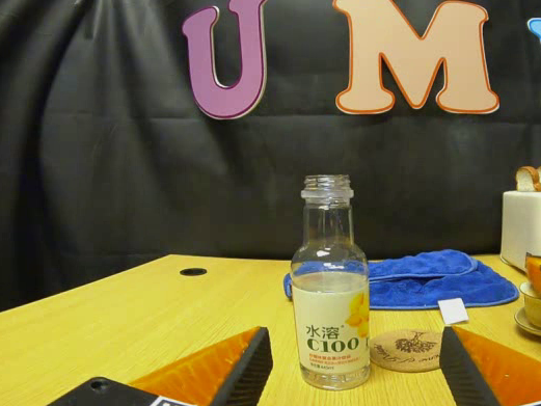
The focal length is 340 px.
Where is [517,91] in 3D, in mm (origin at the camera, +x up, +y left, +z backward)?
(267, -500, -512)

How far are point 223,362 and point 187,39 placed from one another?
740 mm

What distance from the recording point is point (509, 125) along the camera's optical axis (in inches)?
20.82

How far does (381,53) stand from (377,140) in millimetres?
199

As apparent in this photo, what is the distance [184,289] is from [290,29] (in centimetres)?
59.0

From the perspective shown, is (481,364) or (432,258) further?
(432,258)

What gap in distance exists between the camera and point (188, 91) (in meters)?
0.677

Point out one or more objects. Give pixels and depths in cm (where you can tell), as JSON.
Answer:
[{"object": "wooden table", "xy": [132, 319], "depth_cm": 39.2}, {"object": "water bottle", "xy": [330, 285]}, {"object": "coaster", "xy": [407, 351], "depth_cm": 27.3}]

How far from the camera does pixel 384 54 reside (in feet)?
1.818

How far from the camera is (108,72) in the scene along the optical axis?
696mm

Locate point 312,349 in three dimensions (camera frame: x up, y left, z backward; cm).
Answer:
(-12.8, -2.5, -23.2)

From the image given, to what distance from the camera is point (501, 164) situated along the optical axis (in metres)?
0.547

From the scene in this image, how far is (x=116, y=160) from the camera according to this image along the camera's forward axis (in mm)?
719

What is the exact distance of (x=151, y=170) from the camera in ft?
2.351

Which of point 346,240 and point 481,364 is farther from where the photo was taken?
point 346,240

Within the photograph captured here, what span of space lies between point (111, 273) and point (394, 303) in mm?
664

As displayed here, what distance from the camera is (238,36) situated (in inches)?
22.59
